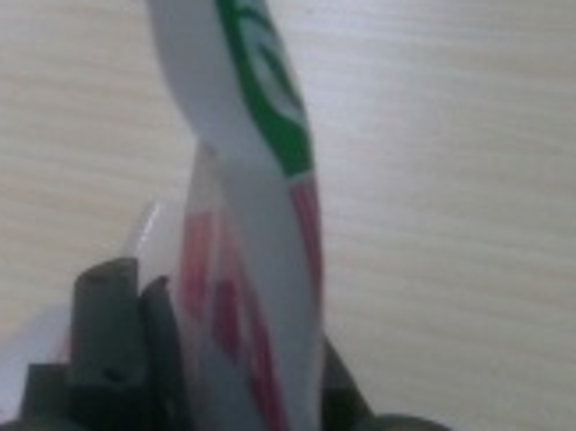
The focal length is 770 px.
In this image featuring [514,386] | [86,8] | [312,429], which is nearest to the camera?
[312,429]

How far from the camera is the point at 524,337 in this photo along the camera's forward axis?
235 mm

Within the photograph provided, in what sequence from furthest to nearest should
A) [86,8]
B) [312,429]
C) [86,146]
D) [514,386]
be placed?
[86,8] → [86,146] → [514,386] → [312,429]

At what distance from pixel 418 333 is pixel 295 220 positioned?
0.167m

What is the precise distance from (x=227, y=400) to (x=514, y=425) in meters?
0.153

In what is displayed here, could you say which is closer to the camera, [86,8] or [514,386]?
[514,386]

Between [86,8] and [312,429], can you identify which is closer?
[312,429]

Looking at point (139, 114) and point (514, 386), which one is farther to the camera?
point (139, 114)

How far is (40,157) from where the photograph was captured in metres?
0.279

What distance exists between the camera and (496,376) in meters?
0.224

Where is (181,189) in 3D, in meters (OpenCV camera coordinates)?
(-0.038, -0.009, 0.270)

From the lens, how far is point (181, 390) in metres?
0.085

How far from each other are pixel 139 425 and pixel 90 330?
0.054ft

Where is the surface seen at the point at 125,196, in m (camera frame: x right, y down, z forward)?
(-0.057, -0.007, 0.266)

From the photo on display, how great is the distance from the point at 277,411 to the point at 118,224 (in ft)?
0.621

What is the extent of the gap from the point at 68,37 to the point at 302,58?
103 mm

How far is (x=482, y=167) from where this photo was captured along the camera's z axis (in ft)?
0.937

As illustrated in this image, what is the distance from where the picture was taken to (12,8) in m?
0.354

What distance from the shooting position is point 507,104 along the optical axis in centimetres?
31.2

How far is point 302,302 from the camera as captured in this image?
75 mm

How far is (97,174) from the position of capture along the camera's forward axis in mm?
273

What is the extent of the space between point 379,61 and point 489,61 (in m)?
0.041

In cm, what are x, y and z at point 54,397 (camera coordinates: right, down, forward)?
(-2.5, 2.0, 7.9)
